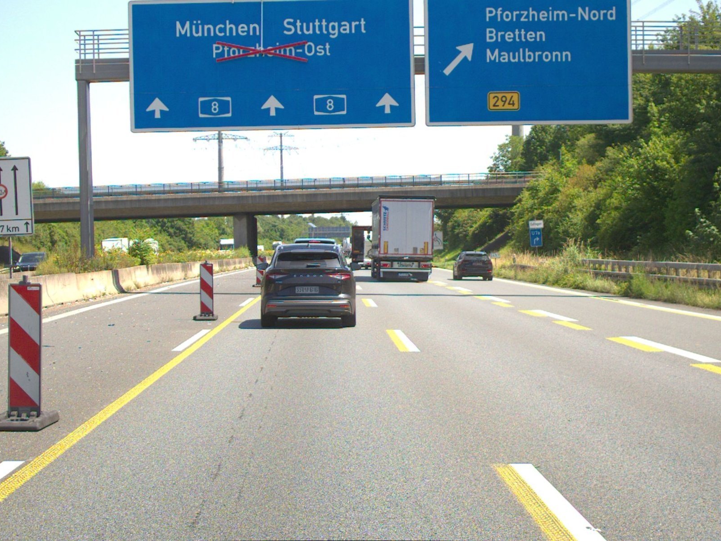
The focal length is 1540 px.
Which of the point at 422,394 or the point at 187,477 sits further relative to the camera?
the point at 422,394

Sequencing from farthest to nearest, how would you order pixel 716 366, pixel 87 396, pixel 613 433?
pixel 716 366
pixel 87 396
pixel 613 433

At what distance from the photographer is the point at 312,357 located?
21.3m

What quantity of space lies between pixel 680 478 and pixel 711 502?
1081 millimetres

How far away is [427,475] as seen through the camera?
10399 mm

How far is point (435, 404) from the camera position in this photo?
15173 mm

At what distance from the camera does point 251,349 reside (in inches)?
919

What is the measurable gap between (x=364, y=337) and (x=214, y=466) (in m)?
16.0

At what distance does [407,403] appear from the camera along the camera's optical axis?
50.3ft

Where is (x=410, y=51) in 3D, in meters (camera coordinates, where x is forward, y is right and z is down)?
(50.45, 1.63, -7.11)

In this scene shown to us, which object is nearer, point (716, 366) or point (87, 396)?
point (87, 396)

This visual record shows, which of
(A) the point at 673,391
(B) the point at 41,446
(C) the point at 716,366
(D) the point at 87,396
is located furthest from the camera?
(C) the point at 716,366

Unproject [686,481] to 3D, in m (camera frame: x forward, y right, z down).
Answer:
(10.43, 2.19, 1.41)

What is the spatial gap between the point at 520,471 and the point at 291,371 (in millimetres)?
8752

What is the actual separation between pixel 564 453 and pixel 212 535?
162 inches

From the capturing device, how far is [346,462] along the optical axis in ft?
36.7

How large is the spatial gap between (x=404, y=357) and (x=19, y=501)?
12.5m

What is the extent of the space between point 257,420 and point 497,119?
37838 mm

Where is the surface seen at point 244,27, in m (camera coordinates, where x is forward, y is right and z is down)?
(50.29, -3.79, -7.88)

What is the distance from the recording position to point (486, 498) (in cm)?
955

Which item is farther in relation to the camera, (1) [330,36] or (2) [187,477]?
(1) [330,36]

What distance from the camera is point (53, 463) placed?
10.8 metres

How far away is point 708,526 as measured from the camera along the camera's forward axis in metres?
8.64
